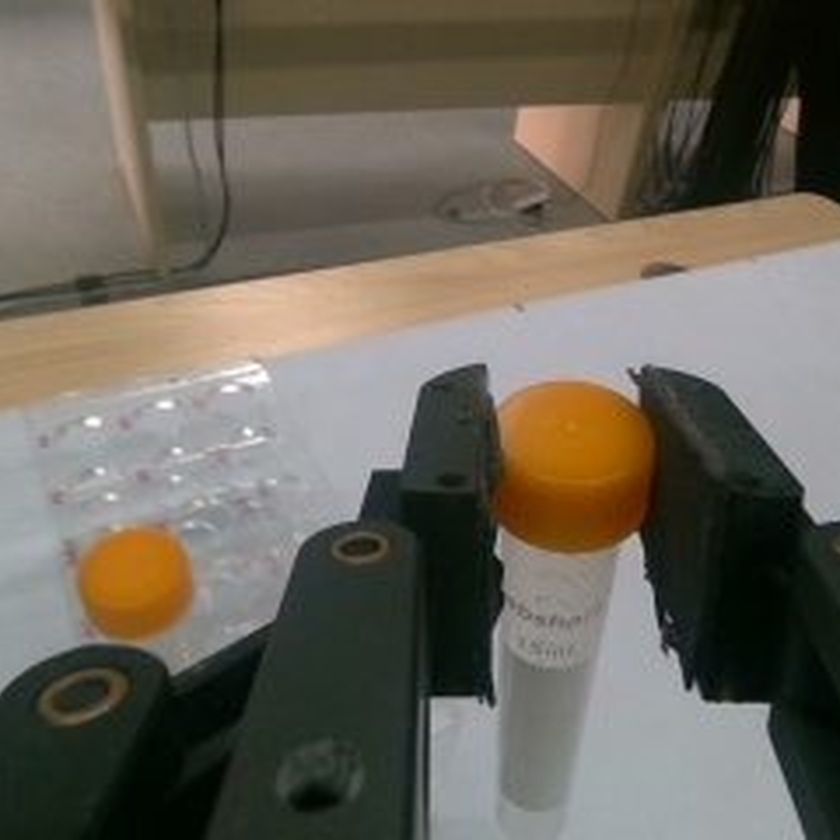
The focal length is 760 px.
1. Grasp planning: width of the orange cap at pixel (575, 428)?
19 millimeters.
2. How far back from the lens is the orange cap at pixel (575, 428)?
100 millimeters.
